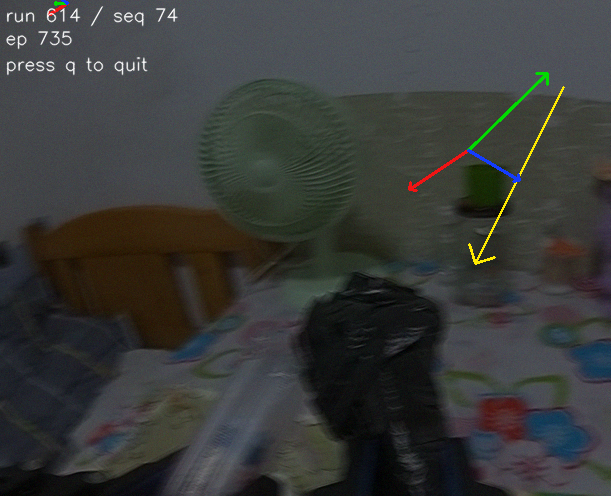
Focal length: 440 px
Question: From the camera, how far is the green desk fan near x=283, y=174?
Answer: 0.521 m

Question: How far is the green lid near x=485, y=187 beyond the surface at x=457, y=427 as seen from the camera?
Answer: 0.154 m

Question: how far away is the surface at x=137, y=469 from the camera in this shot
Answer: 0.125 m

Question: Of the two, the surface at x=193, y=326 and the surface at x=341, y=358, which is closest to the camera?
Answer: the surface at x=341, y=358

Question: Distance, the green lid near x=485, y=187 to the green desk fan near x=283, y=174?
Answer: 0.246 m

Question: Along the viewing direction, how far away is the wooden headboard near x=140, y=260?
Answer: 1.005 m

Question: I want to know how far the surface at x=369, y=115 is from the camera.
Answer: 0.683 m

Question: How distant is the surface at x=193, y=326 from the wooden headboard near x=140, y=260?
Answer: 0.206 m

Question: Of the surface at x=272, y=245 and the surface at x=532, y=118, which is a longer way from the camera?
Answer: the surface at x=272, y=245

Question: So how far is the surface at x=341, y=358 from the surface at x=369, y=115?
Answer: 0.617 m

